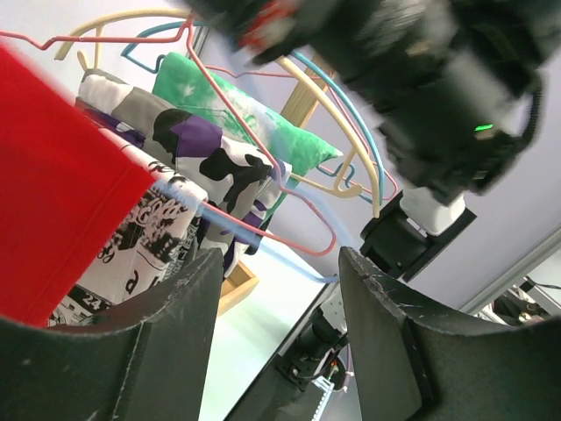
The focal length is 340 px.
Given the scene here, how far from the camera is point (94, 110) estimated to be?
0.384m

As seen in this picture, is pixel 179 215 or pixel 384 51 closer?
pixel 384 51

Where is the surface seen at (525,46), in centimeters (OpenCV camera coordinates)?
(11.9, -8.0, 16.4)

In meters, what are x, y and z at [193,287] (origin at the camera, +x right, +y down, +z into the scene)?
(-0.026, 0.022, 0.102)

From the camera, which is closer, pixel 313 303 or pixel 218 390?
pixel 218 390

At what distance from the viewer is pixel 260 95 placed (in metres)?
0.942

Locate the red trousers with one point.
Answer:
[61, 202]

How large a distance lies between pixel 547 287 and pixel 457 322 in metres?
1.054

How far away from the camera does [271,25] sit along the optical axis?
0.436 ft

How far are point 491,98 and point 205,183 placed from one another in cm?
28.2

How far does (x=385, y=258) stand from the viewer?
1.530ft

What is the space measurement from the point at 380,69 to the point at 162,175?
0.237 meters

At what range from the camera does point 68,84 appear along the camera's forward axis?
74.1cm

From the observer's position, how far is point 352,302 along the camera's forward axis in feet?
0.400

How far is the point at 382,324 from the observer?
0.085 metres

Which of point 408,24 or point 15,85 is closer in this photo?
point 408,24

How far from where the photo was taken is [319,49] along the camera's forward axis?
6.13 inches

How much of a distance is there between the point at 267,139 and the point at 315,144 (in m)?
0.063
